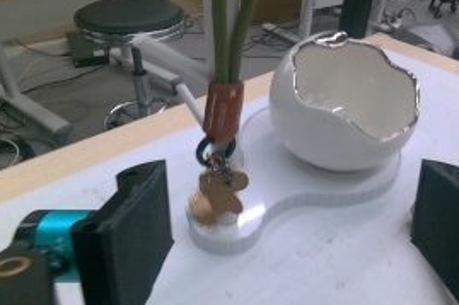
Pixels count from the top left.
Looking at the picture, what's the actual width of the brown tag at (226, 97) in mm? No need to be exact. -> 21
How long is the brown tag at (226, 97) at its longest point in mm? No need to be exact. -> 38
